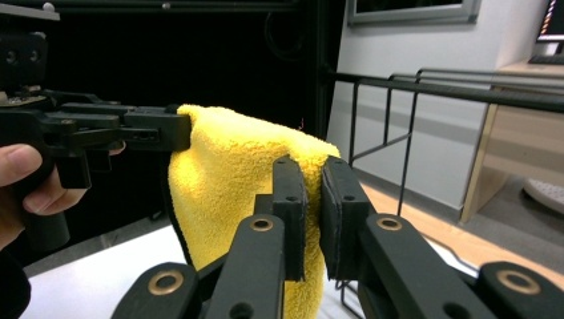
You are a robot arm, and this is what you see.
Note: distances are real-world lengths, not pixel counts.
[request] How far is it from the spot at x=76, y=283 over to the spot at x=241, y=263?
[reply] 44.6 centimetres or so.
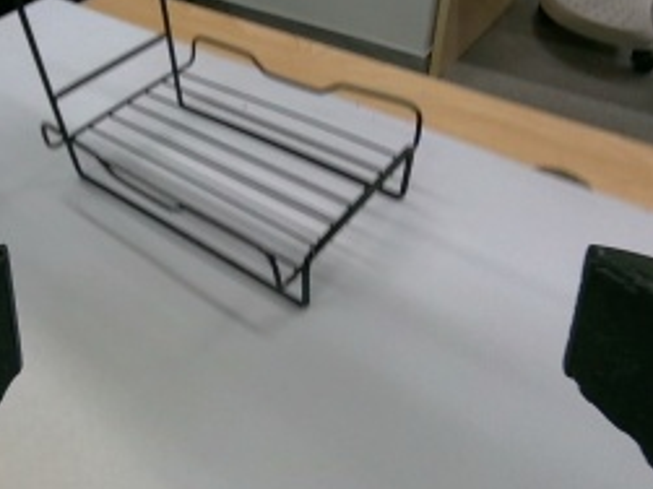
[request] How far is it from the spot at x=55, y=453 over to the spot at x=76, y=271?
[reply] 11.2 centimetres or so.
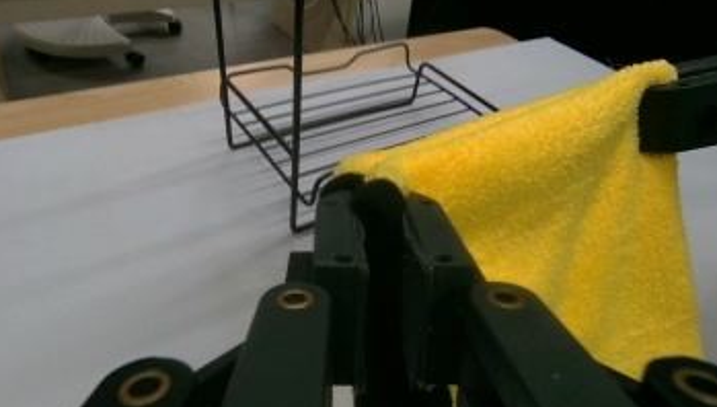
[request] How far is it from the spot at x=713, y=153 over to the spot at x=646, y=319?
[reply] 42.9 centimetres or so.
